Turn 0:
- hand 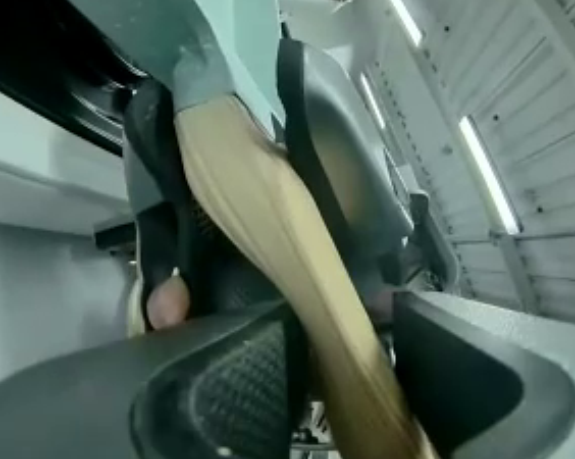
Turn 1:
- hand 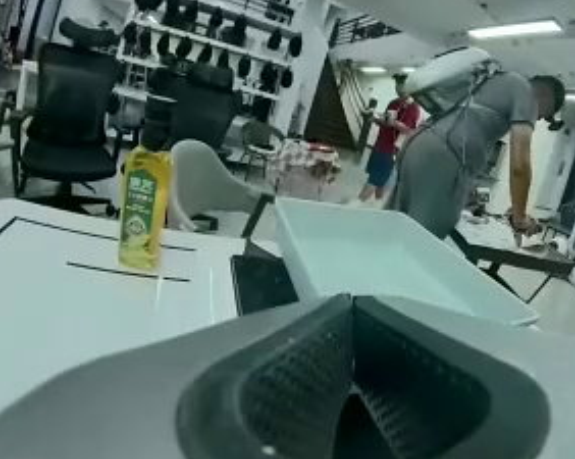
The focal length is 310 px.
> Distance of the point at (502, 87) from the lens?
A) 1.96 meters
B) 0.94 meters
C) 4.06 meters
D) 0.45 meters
B
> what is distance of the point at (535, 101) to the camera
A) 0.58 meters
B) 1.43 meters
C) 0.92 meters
C
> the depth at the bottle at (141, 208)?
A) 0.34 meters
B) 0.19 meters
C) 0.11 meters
A
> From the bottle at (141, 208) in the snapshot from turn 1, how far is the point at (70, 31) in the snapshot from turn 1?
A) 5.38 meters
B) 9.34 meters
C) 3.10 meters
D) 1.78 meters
D
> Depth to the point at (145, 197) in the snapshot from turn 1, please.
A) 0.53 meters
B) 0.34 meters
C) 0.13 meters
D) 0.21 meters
B
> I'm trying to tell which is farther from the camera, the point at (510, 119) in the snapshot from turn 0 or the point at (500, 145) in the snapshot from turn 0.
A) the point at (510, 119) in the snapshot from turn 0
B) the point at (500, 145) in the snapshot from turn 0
B
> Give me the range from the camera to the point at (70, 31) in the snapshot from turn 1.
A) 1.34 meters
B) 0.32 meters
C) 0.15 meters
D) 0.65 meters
A
